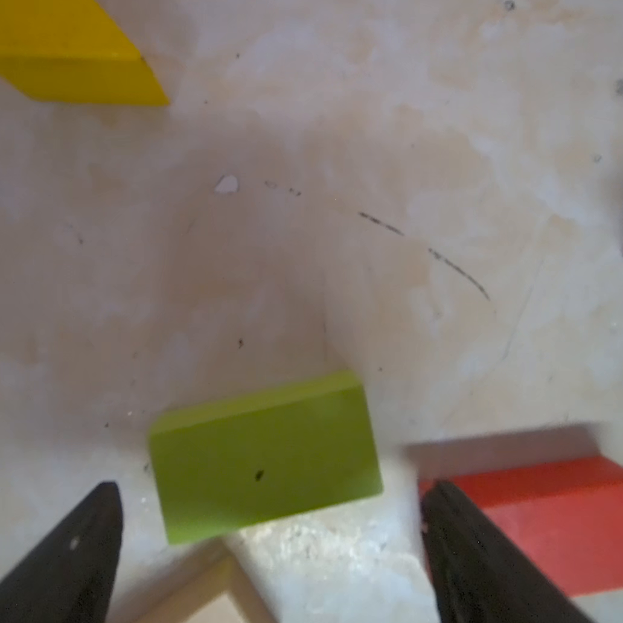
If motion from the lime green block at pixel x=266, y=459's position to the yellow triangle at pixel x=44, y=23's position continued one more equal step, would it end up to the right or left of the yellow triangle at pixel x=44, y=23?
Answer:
Left.
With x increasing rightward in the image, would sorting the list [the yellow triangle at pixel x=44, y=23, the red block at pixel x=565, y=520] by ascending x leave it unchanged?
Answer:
Yes.
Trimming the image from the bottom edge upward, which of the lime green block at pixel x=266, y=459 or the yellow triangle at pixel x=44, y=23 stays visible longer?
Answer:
The yellow triangle.
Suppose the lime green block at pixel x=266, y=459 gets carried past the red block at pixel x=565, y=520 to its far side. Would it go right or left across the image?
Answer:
Right.
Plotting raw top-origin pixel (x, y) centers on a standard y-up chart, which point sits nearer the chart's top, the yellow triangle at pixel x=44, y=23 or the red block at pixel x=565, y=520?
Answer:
The red block.
